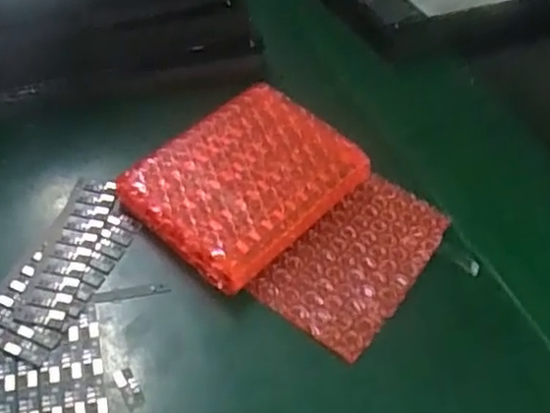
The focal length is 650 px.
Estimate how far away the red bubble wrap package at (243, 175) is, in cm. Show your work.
Endpoints: (168, 246), (315, 115)
True size ≈ 11.4 cm
Size in pixels = sqrt((315 - 168)^2 + (246 - 115)^2) = 197 px
Distance from the camera = focal length * true size / size in pixels = 650 * 11.4 / 197 = 37.6 cm
